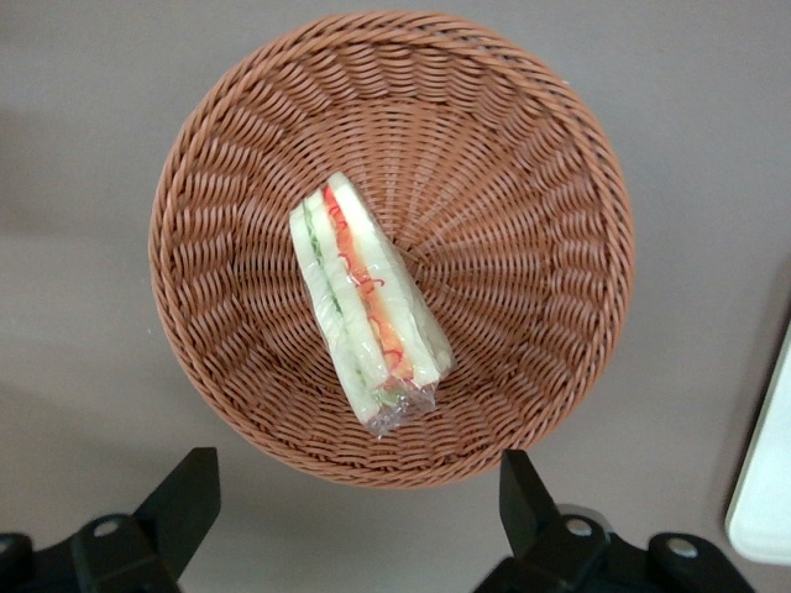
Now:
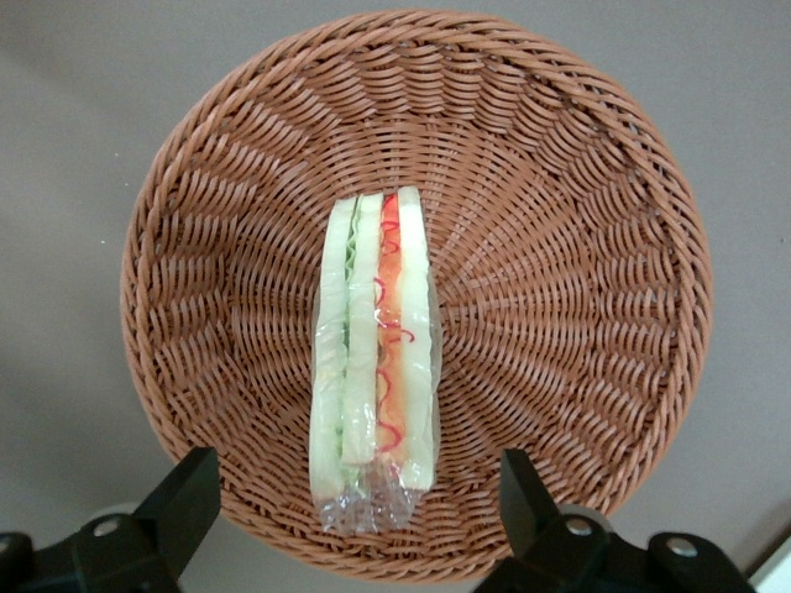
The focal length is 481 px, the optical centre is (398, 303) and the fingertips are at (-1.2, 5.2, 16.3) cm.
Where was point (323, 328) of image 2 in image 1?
[318, 307]
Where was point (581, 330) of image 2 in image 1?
[539, 256]
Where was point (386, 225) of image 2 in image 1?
[332, 211]
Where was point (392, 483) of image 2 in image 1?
[409, 388]
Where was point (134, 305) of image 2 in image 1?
[173, 326]
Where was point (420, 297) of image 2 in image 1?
[375, 250]
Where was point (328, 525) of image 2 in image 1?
[379, 436]
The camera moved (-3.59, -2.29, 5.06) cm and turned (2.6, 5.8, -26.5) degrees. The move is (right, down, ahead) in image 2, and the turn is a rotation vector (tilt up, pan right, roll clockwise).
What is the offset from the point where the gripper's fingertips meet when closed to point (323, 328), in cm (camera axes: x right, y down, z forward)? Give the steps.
Same point in image 1: (318, 307)
Lens distortion: small
Corrected for the turn = (318, 307) rotated by (-2.6, -5.8, 26.5) degrees = (271, 280)
Parallax in x = 271 − 323 = -52 px
Pixels from centre = 271 − 398 = -127 px
Depth = (focal length × move right − pixels from centre × move ahead) ÷ parallax = (481 × (-3.59) − (-127) × 5.06) ÷ (-52) = (-1726.79 − (-642.62)) ÷ (-52) = -1084.17 ÷ (-52) = 20.8 cm
Right of the camera = (x − centre x) × depth ÷ focal length = (323 − 398) × 20.8 ÷ 481 = -3.2 cm
Down from the camera = (y − centre y) × depth ÷ focal length = (328 − 303) × 20.8 ÷ 481 = 1.1 cm
Offset = (right, down, depth) − fingertips = (-3.2, 1.1, 20.8) − (-1.2, 5.2, 16.3) = (-2.0, -4.1, 4.5) cm
Would the fingertips close on that exact spot? no
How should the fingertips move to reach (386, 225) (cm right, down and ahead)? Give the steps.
Same point in image 1: (332, 211)
Lens distortion: small
Corrected for the turn = (332, 211) rotated by (-2.6, -5.8, 26.5) degrees = (328, 201)
Parallax in x = 328 − 386 = -58 px
Pixels from centre = 328 − 398 = -70 px
Depth = (focal length × move right − pixels from centre × move ahead) ÷ parallax = (481 × (-3.59) − (-70) × 5.06) ÷ (-58) = (-1726.79 − (-354.2)) ÷ (-58) = -1372.59 ÷ (-58) = 23.7 cm
Right of the camera = (x − centre x) × depth ÷ focal length = (386 − 398) × 23.7 ÷ 481 = -0.6 cm
Down from the camera = (y − centre y) × depth ÷ focal length = (225 − 303) × 23.7 ÷ 481 = -3.8 cm
Offset = (right, down, depth) − fingertips = (-0.6, -3.8, 23.7) − (-1.2, 5.2, 16.3) = (0.6, -9.0, 7.4) cm
Would the fingertips close on that exact spot? no
